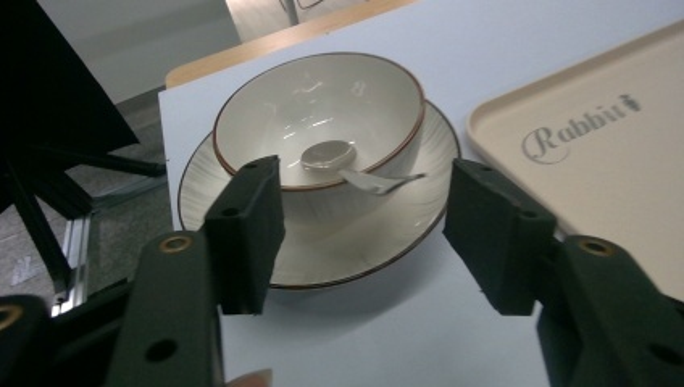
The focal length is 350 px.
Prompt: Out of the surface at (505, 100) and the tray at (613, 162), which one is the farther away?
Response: the surface at (505, 100)

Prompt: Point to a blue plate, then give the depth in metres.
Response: There isn't a blue plate in this view.

